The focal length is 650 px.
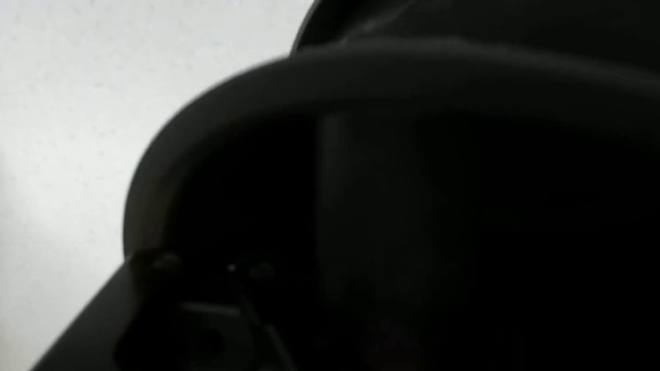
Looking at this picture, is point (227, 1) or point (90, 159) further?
point (90, 159)

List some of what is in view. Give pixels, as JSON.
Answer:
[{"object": "black can", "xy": [508, 187]}]

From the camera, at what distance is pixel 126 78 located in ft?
1.206

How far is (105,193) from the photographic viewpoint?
1.387 ft

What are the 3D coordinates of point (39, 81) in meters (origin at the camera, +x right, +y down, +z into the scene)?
(-0.178, -0.064, 0.381)

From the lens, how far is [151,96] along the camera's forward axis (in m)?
0.371

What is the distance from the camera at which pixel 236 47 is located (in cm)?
34.3

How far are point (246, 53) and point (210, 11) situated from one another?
1.14 inches

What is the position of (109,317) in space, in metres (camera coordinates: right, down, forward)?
(-0.038, 0.023, 0.109)

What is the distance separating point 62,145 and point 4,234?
11.4cm

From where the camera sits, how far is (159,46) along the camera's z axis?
35.1cm

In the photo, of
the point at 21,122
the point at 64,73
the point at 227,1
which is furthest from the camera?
the point at 21,122

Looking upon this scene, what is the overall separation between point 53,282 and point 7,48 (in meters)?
0.198

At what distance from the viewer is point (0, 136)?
0.413 meters

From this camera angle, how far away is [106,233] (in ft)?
1.458

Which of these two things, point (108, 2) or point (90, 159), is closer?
point (108, 2)

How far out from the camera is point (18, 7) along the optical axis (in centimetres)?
35.4

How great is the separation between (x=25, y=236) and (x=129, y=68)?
18.5cm
